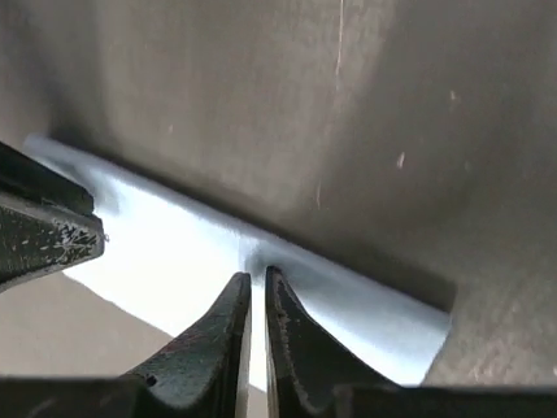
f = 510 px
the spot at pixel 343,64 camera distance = 4.4 in
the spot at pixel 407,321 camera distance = 5.3 in
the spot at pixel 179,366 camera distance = 3.2 in
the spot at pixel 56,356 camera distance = 9.8 in
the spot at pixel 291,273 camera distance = 5.7 in
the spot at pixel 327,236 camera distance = 5.4 in
